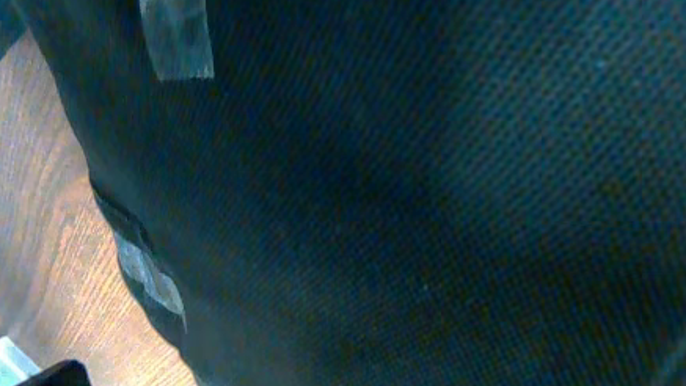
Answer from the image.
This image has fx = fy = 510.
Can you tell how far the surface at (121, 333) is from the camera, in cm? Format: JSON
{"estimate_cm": 24.1}
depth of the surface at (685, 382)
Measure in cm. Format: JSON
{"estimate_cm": 7.5}
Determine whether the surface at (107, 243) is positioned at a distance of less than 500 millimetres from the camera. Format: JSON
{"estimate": true}
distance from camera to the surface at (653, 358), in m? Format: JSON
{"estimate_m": 0.074}
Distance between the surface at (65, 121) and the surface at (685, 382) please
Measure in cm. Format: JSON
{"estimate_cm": 18.7}
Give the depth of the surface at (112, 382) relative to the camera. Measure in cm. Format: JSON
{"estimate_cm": 27.7}
